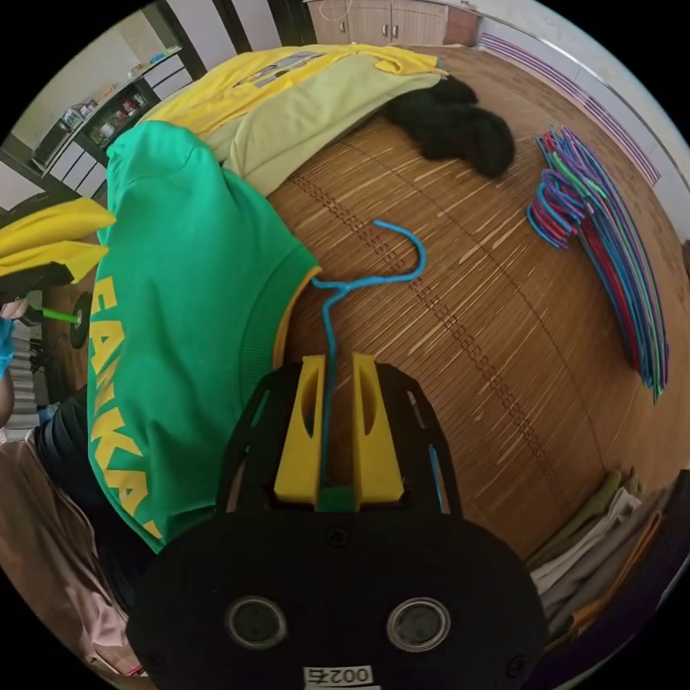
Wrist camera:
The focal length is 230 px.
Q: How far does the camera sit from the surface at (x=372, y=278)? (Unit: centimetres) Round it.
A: ~21 cm
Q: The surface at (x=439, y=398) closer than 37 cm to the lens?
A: Yes
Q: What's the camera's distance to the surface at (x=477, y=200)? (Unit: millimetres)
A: ~226 mm
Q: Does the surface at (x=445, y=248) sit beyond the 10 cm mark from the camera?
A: Yes
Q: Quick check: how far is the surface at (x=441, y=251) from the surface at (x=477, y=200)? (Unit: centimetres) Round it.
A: ~11 cm
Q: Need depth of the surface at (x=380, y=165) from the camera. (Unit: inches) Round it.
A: ~9 in
